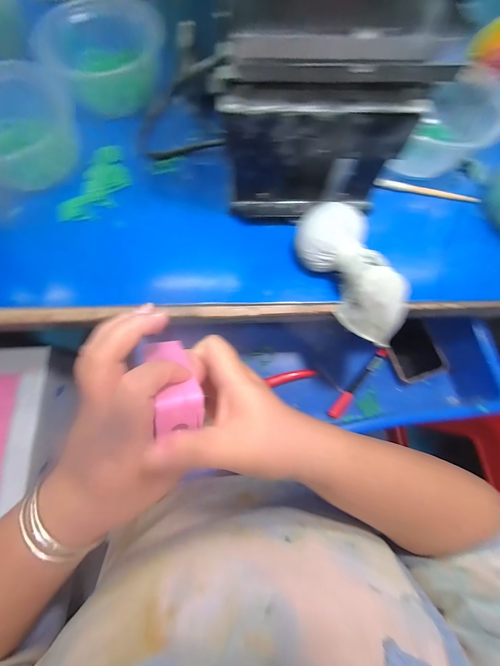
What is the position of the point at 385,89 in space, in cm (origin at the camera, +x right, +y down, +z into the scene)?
(9.8, -17.7, 18.7)

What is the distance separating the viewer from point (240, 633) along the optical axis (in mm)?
159

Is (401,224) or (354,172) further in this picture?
(401,224)

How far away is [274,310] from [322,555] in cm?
20.9

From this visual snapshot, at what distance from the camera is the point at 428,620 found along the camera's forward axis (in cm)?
15.9

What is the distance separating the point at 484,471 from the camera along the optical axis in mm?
538

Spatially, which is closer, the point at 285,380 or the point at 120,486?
the point at 120,486

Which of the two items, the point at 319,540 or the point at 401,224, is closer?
the point at 319,540

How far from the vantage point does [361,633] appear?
0.151 m

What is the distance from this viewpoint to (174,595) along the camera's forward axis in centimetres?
17.3

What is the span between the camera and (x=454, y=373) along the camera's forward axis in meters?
0.361

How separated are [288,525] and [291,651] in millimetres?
70

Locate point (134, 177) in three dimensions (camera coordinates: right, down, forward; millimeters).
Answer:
(-138, -186, 308)

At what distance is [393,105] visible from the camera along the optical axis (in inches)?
7.55

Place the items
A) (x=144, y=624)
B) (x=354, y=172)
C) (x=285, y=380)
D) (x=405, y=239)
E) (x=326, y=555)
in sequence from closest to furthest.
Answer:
(x=144, y=624), (x=326, y=555), (x=354, y=172), (x=405, y=239), (x=285, y=380)

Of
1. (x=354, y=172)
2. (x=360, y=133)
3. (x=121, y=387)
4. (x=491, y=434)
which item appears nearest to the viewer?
(x=121, y=387)

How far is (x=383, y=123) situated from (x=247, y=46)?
0.382 ft

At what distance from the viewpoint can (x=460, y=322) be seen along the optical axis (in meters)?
0.339

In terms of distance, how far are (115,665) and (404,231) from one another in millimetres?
419

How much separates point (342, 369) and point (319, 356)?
0.124 ft

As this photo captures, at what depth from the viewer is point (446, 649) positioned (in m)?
0.149

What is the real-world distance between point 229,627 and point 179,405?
0.147 meters

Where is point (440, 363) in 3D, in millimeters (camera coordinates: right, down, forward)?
(280, 45, 379)
